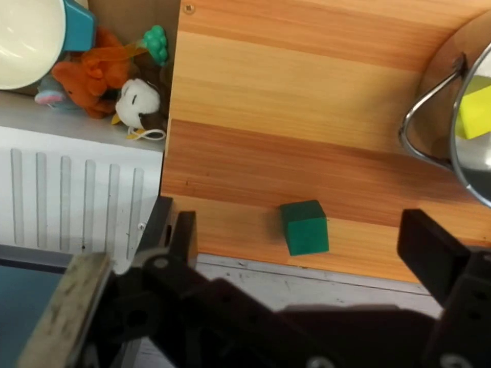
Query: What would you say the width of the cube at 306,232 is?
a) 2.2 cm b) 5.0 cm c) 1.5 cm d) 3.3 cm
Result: d)
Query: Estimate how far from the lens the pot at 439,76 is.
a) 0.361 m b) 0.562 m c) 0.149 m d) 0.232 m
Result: d)
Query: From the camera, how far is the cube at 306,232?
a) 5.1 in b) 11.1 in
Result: b)
